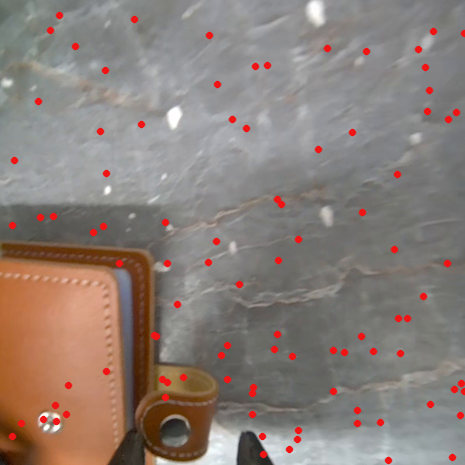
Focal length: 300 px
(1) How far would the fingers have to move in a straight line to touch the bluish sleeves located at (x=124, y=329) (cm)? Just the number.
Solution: 4.0
